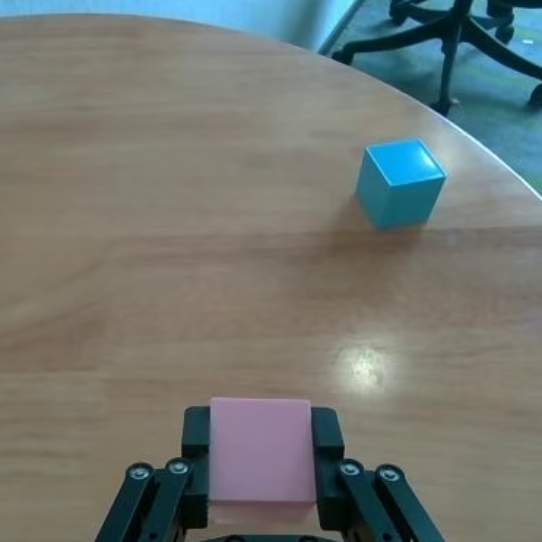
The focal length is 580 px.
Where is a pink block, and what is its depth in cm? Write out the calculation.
Location: (262, 469)
Endpoints: (262, 399), (262, 520)
Apparent span = 520 − 399 = 121 px
True span ≈ 3.3 cm
Distance = focal length × true span / apparent span = 580 × 3.3 / 121 = 15.8 cm
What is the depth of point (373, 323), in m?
0.257
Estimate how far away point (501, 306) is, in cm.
26.3
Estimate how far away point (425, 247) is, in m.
0.286
